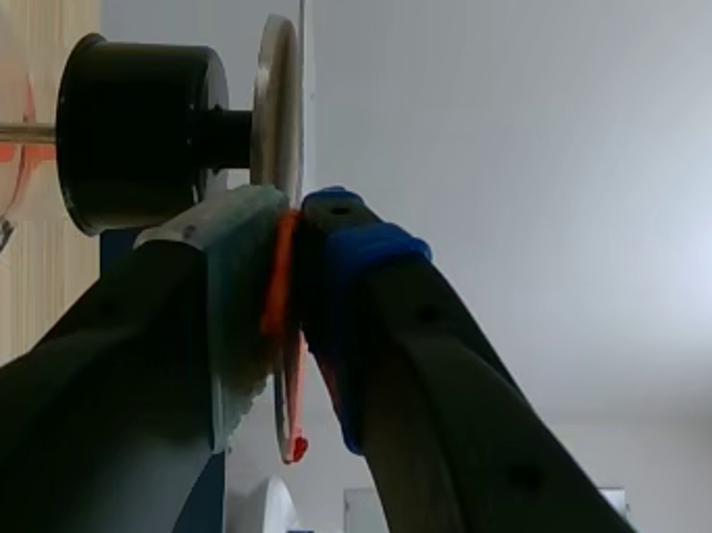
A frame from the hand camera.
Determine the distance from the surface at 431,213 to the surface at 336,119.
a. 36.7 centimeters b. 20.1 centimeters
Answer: a.
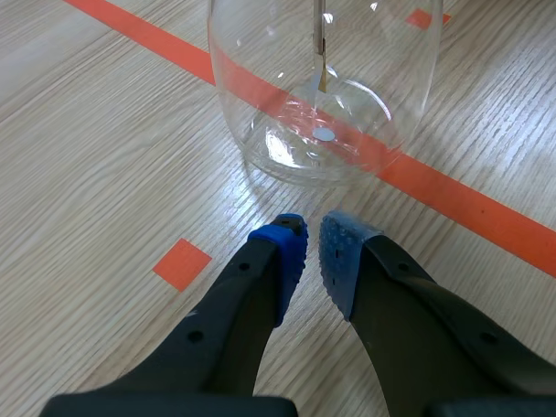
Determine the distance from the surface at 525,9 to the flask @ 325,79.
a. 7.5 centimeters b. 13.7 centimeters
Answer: b.
